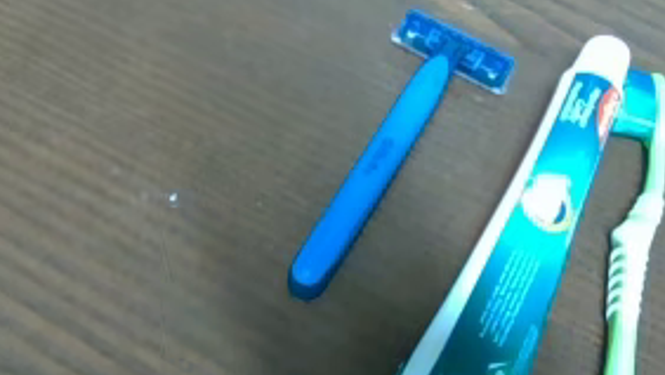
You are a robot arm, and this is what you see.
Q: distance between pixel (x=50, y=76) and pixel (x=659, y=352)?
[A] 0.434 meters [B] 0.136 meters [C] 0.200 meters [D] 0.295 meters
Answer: C
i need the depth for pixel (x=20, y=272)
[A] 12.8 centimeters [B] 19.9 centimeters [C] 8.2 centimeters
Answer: B
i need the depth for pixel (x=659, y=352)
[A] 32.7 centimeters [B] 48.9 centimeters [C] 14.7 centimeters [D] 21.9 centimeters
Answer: D
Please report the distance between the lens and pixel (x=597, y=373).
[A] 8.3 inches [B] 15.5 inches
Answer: A
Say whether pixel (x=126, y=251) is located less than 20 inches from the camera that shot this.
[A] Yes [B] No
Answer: A
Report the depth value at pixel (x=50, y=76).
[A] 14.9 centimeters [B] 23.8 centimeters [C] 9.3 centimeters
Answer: B
